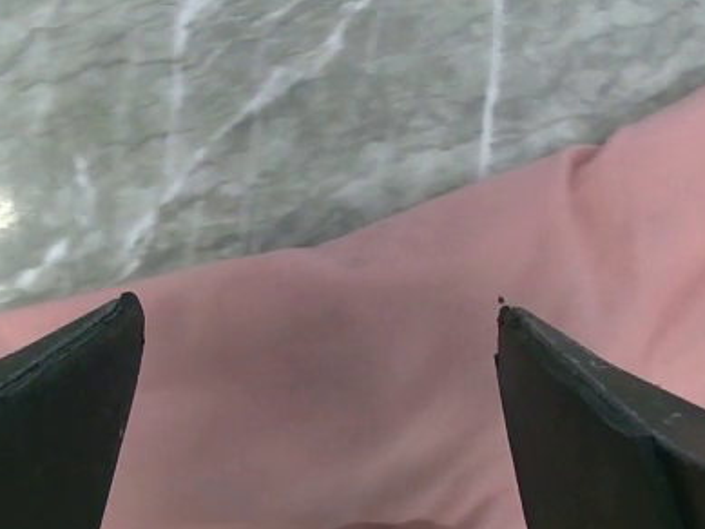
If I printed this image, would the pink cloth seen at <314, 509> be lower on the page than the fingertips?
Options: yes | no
yes

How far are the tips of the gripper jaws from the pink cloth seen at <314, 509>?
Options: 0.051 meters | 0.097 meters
0.097 meters

